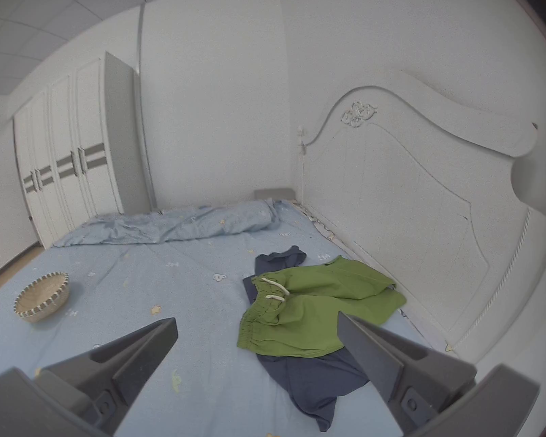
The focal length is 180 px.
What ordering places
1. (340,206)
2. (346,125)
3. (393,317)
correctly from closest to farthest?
(393,317) < (346,125) < (340,206)

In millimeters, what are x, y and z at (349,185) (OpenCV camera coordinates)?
(328, -143, 724)

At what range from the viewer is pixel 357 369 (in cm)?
25.4

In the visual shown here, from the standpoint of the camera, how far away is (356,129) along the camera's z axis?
2.044 ft

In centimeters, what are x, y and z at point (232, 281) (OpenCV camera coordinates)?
(-13.2, 21.0, 54.7)

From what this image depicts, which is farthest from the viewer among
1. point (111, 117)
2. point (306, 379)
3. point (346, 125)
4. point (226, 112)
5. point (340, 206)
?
point (226, 112)

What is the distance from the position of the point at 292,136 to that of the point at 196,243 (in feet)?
4.608

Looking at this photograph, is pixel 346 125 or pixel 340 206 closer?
pixel 346 125

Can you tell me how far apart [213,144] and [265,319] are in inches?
67.93

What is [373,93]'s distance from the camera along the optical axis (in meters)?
0.486

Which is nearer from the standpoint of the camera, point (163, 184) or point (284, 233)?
point (284, 233)

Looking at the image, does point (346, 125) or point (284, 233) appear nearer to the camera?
point (346, 125)

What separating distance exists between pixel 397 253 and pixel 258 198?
3.968ft

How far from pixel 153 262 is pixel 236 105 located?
161.4 cm

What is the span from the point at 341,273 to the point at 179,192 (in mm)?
1781

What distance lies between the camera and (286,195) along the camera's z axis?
5.369 ft

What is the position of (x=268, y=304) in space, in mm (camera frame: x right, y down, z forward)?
(-6, 189, 360)

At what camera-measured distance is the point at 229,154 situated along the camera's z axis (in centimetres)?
171.2

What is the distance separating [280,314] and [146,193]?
194.1cm

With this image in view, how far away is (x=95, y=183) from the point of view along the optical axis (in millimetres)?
1060

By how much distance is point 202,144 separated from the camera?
64.05 inches

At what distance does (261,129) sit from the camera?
1.687 metres

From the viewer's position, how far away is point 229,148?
5.563 feet
